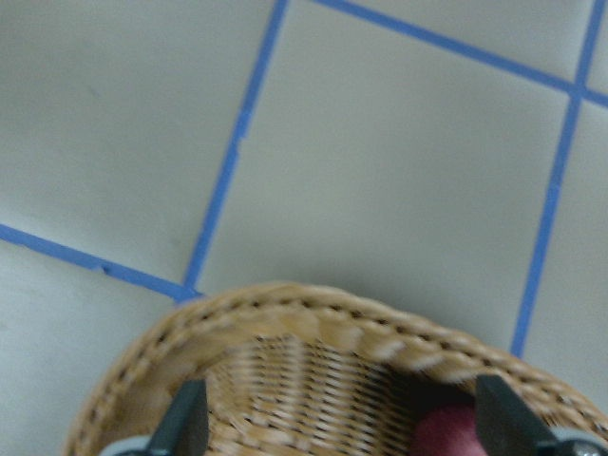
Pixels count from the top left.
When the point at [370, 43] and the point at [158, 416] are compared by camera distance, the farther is the point at [370, 43].
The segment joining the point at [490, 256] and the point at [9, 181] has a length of 35.6 cm.
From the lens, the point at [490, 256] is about 33.0 cm away.
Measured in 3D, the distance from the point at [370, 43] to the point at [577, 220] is 20.8 cm.
